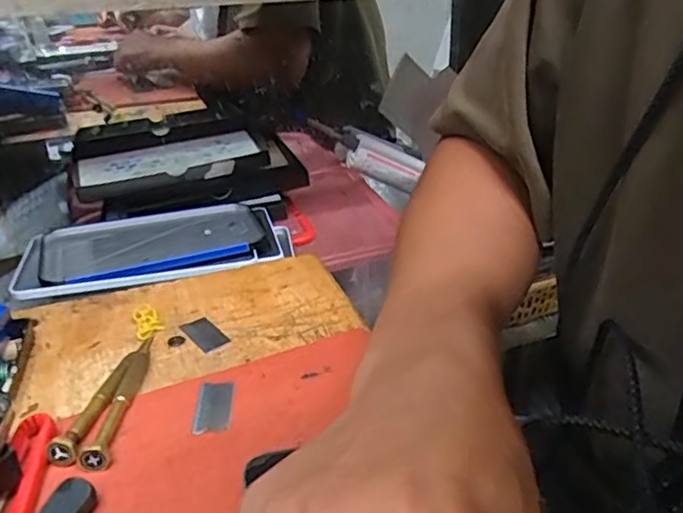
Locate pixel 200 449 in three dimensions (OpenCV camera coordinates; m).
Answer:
(-0.068, 0.093, 0.300)

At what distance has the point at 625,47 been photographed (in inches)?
10.71

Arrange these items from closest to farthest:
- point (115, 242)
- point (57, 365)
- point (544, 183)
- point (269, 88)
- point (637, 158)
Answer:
point (637, 158)
point (544, 183)
point (57, 365)
point (115, 242)
point (269, 88)

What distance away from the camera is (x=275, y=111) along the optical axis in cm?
67.3

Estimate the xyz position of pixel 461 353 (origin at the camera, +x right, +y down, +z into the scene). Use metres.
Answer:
(0.045, 0.036, 0.227)

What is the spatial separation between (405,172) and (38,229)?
1.359 feet

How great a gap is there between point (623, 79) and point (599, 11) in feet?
0.108

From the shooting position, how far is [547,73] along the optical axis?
30.8 centimetres

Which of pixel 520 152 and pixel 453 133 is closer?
pixel 520 152

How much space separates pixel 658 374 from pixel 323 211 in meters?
0.401

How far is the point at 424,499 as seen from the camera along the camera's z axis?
0.520ft

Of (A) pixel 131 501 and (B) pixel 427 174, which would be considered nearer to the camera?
(A) pixel 131 501

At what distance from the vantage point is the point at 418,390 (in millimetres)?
211

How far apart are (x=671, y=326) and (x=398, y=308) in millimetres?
124

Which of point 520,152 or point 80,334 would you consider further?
point 80,334

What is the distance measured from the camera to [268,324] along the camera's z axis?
40.4cm

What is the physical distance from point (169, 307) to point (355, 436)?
262 mm

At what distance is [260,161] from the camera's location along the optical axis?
58.1 centimetres

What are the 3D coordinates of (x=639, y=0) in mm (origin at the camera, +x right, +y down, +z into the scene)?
(128, -110, 259)

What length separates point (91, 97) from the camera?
3.070 ft

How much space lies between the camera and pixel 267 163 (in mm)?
586

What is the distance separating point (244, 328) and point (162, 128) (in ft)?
1.148

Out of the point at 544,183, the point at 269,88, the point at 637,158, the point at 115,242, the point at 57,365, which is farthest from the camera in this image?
the point at 269,88
